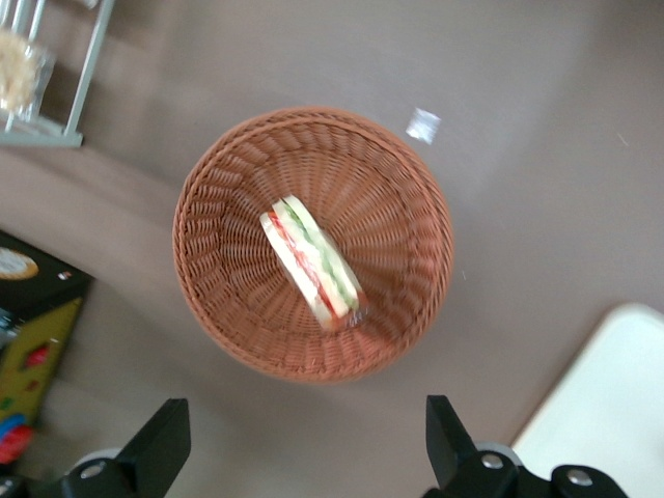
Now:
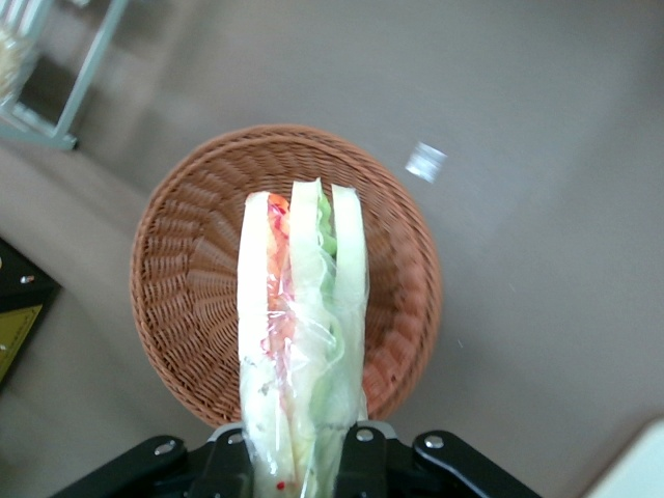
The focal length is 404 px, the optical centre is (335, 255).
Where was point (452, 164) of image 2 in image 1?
[446, 125]
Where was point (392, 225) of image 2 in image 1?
[403, 185]
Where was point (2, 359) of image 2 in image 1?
[54, 351]
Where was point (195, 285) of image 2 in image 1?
[229, 258]
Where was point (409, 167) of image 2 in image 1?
[409, 131]
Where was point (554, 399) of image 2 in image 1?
[539, 308]
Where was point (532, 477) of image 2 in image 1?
[526, 369]
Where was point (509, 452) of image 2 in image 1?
[508, 354]
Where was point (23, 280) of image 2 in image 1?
[61, 277]
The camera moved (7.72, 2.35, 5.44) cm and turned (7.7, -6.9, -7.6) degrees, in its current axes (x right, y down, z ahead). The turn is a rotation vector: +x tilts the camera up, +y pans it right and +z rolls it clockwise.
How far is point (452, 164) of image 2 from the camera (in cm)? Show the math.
Match in image 1: (446, 125)
Lens distortion: small
With the camera's turn undone = (446, 125) rotated by (-7.7, 6.9, 7.6) degrees = (509, 197)
Parallax in x = 509 - 452 = 57 px
Pixels from centre = 509 - 335 = 174 px
Depth = (focal length * move right - pixels from centre * move ahead) / parallax = (404 * 7.72 - 174 * 5.44) / 57 = (3118.88 - 946.56) / 57 = 2172.32 / 57 = 38.1 cm
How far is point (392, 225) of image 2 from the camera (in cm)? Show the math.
Match in image 1: (403, 185)
Lens distortion: small
With the camera's turn undone = (403, 185) rotated by (-7.7, 6.9, 7.6) degrees = (458, 252)
Parallax in x = 458 - 392 = 66 px
Pixels from centre = 458 - 335 = 123 px
Depth = (focal length * move right - pixels from centre * move ahead) / parallax = (404 * 7.72 - 123 * 5.44) / 66 = (3118.88 - 669.12) / 66 = 2449.76 / 66 = 37.1 cm
